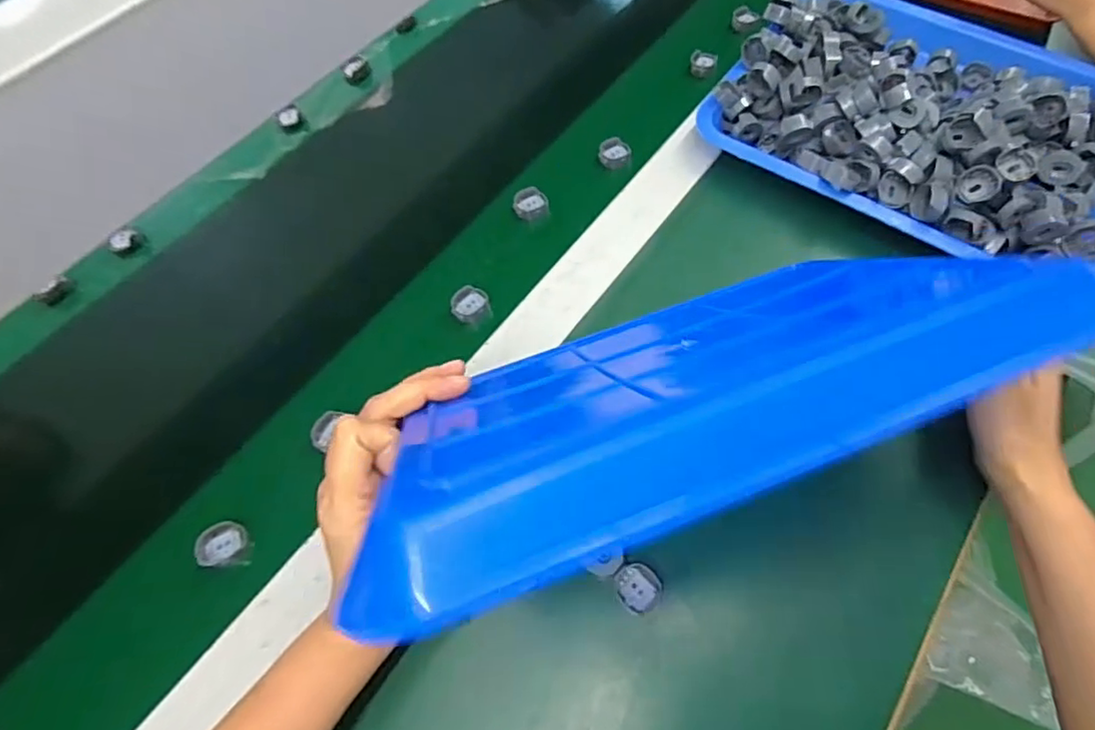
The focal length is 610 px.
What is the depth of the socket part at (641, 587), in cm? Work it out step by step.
Opposite edges: (638, 562), (638, 614)
True size ≈ 3.2 cm
Size in the image = 614 - 562 = 52 px
Depth = focal length × true size / size in the image = 610 × 3.2 / 52 = 37.5 cm
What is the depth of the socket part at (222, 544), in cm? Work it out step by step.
Opposite edges: (194, 544), (251, 544)
True size ≈ 3.8 cm
Size in the image = 251 - 194 = 57 px
Depth = focal length × true size / size in the image = 610 × 3.8 / 57 = 40.7 cm
